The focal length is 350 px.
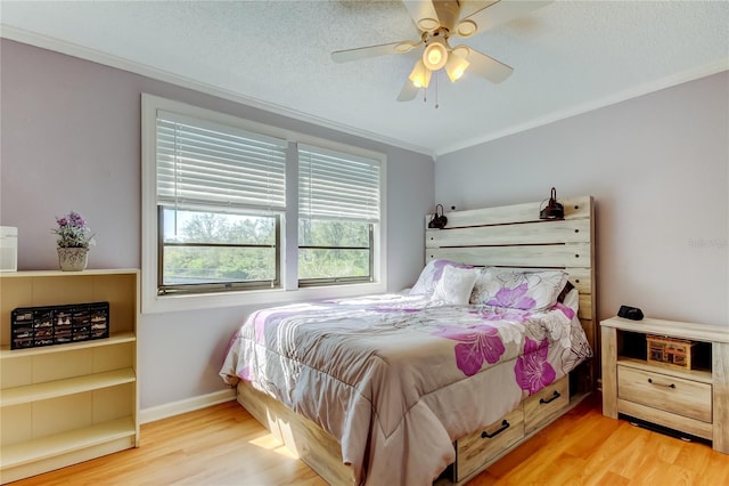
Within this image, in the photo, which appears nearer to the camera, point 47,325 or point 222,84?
point 47,325

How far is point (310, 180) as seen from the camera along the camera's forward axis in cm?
324

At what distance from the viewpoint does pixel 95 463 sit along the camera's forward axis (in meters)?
1.91

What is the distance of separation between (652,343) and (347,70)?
2757 millimetres

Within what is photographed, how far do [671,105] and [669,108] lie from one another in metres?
0.03

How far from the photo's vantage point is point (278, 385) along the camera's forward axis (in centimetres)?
201

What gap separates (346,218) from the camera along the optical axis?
3504mm

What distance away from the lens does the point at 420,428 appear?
56.2 inches

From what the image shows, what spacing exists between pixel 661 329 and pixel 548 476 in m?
1.26

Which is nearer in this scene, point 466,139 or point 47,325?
point 47,325

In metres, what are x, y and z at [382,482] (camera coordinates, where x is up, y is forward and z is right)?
(-0.93, 1.35, 0.07)

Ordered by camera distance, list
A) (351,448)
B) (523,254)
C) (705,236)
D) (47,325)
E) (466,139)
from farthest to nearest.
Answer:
(466,139) → (523,254) → (705,236) → (47,325) → (351,448)

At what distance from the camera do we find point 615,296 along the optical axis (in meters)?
2.82

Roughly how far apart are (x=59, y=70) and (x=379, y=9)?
199cm

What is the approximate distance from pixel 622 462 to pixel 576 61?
243 centimetres

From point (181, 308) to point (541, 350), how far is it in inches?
97.5

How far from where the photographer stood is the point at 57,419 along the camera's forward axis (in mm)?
2043

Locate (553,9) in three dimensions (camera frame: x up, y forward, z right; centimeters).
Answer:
(122, 182, 98)

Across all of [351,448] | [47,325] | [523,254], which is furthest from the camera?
[523,254]

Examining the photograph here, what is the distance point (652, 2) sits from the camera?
5.81ft

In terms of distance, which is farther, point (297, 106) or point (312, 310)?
point (297, 106)

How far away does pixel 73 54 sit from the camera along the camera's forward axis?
2.16m

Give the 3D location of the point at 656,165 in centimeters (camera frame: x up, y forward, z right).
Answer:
(58, 263, 221)
